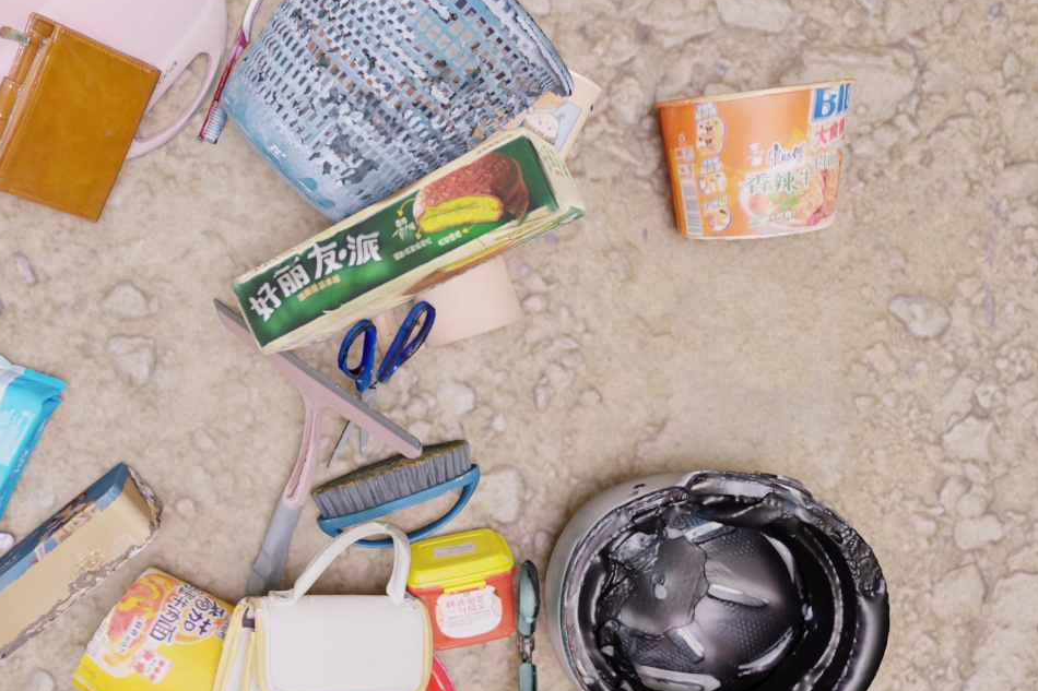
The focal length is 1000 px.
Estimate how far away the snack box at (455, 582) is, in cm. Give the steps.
Edges: (462, 531), (462, 646)
Actual size across the view ≈ 9.7 cm
Size in pixels = 646 − 531 = 115 px
Depth = focal length × actual size ÷ size in pixels = 1000 × 9.7 ÷ 115 = 84.3 cm
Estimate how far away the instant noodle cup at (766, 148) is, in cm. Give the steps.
Edges: (655, 106), (848, 106)
Actual size across the view ≈ 15.6 cm
Size in pixels = 848 − 655 = 193 px
Depth = focal length × actual size ÷ size in pixels = 1000 × 15.6 ÷ 193 = 80.8 cm
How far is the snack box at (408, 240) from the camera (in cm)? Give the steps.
Edges: (245, 322), (566, 164)
Actual size across the view ≈ 25.9 cm
Size in pixels = √((566 − 245)² + (322 − 164)²) = 358 px
Depth = focal length × actual size ÷ size in pixels = 1000 × 25.9 ÷ 358 = 72.3 cm
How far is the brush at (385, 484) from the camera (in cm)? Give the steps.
Edges: (318, 524), (480, 473)
Actual size across the view ≈ 14.3 cm
Size in pixels = √((480 − 318)² + (524 − 473)²) = 170 px
Depth = focal length × actual size ÷ size in pixels = 1000 × 14.3 ÷ 170 = 84.1 cm
